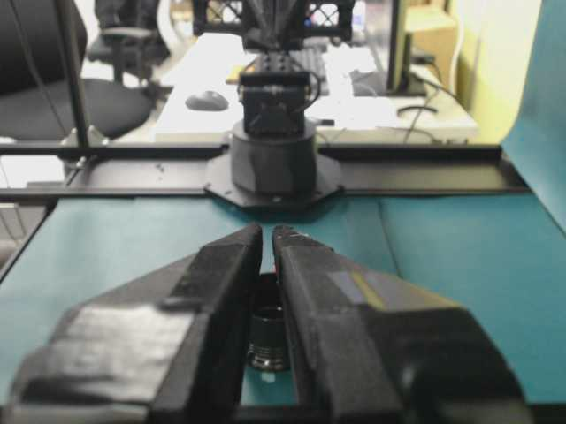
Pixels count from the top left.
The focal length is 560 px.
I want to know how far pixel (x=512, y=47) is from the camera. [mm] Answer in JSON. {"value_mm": 1606}
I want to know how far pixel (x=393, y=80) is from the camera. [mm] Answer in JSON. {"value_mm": 1304}
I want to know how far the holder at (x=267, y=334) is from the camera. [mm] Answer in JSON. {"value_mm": 484}
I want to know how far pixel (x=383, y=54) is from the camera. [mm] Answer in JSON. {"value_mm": 1341}
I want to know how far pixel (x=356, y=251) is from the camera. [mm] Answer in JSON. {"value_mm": 694}
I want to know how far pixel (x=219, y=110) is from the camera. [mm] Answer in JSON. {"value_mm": 1250}
